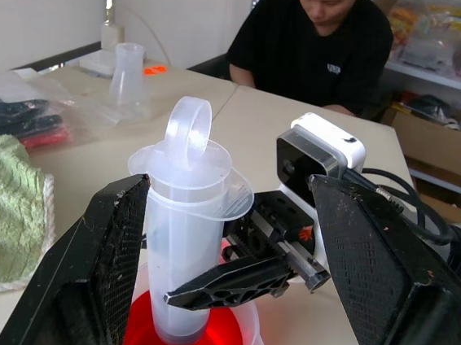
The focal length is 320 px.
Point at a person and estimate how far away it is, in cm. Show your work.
Location: (323, 36)
Endpoints: (253, 9), (391, 47)
Apparent size = √((391 - 253)² + (47 - 9)²) = 143 px
True size ≈ 43.2 cm
Depth = focal length · true size / apparent size = 320 · 43.2 / 143 = 96.7 cm
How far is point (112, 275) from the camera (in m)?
0.069
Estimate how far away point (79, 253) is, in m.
0.063
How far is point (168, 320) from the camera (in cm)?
19.7
